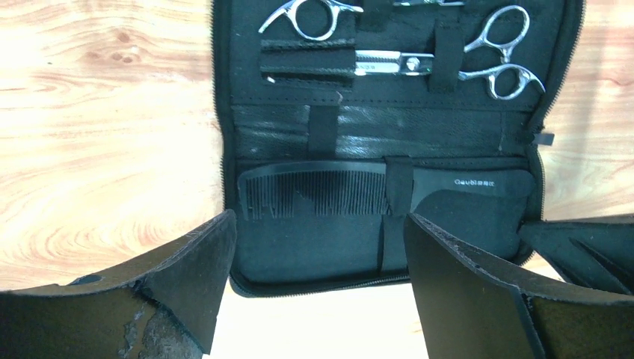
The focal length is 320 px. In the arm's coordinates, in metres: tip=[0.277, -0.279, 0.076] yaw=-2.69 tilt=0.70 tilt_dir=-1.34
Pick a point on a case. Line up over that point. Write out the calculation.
Case: pixel (357, 149)
Going straight down, the gripper lands at: (304, 193)
Gap right in the picture ≈ 0.034 m
Gap up in the picture ≈ 0.026 m
Picture right, in the arm's axes = (cos(yaw), sin(yaw)) = (cos(-2.69), sin(-2.69)) = (-0.900, -0.436)
Picture up, in the arm's axes = (-sin(yaw), cos(yaw)) = (0.436, -0.900)
Move = gap right × picture right + gap up × picture up = 0.034 × (-0.900, -0.436) + 0.026 × (0.436, -0.900) = (-0.019, -0.038) m
Target = tip + move = (0.277, -0.279) + (-0.019, -0.038) = (0.258, -0.317) m
Length of the move = √((-0.019)² + (-0.038)²) = 0.042 m
Lined up before the move (within 0.02 m)? 0.042 ≥ 0.02, so no
